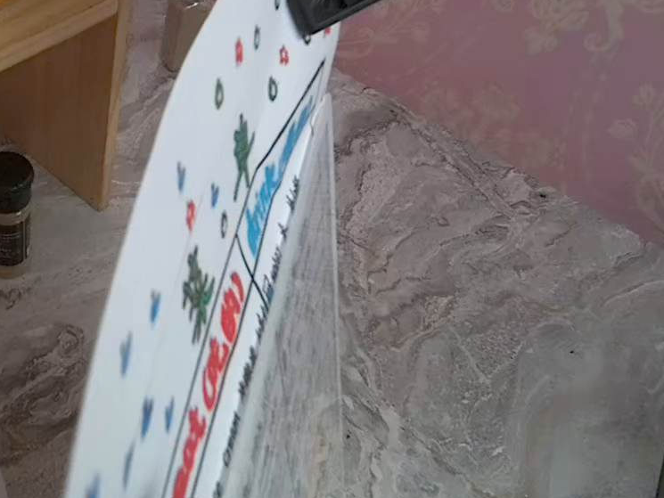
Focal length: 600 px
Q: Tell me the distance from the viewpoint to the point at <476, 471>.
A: 20.4 inches
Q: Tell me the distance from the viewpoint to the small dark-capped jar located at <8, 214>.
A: 15.9 inches
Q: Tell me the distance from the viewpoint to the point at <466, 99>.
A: 32.8 inches
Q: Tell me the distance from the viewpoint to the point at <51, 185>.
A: 21.0 inches
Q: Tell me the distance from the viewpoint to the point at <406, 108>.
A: 34.2 inches
